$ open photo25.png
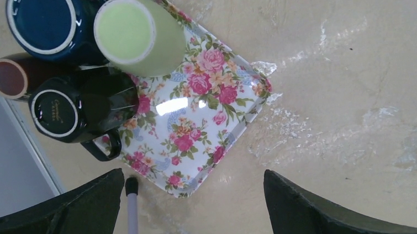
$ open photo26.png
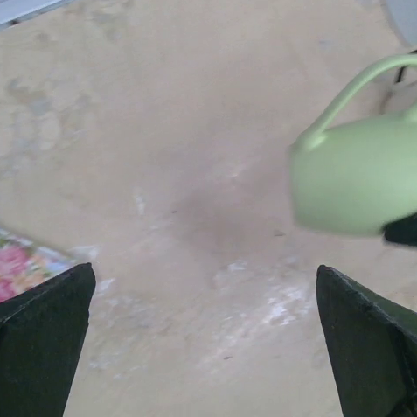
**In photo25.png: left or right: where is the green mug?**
Left

